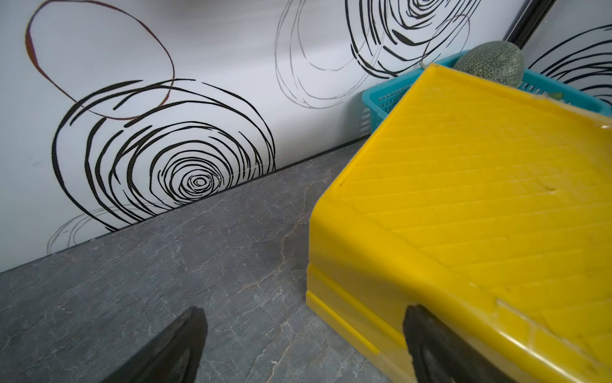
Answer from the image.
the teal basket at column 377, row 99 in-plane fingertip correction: right 14 centimeters, up 5 centimeters
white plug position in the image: not found
